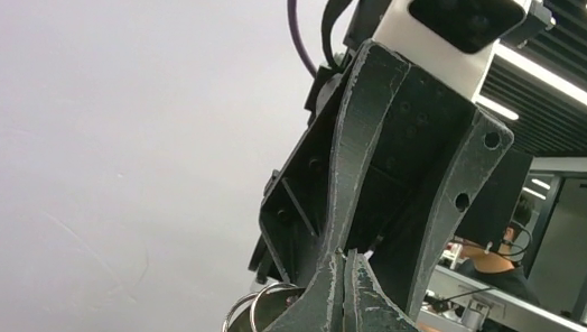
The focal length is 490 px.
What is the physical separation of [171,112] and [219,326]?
359 millimetres

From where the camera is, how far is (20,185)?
2.525ft

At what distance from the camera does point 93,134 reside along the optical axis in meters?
0.783

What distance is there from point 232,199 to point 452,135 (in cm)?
61.6

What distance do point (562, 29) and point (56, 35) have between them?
3.025m

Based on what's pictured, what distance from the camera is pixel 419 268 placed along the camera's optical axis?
0.197 m

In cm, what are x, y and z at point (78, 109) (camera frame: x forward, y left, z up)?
(78.0, 32.0, 8.3)

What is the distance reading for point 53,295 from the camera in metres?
0.777

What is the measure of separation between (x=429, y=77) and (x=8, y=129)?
726 mm

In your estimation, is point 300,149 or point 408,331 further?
point 300,149

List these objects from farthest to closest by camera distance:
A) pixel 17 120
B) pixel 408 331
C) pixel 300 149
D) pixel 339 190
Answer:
pixel 17 120 > pixel 300 149 > pixel 339 190 > pixel 408 331

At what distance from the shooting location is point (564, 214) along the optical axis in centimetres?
470.4

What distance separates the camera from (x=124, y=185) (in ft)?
2.594

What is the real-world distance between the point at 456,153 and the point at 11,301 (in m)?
0.773

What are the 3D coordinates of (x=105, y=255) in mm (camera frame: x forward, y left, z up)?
(787, 291, -141)

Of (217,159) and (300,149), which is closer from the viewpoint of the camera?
(300,149)

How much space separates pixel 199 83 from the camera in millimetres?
803

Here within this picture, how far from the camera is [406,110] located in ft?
0.741

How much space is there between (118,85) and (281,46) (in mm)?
261

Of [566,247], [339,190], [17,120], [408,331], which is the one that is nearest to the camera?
[408,331]

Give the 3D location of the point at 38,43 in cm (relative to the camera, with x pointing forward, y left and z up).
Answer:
(77.0, 36.9, 17.7)

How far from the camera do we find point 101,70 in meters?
0.783
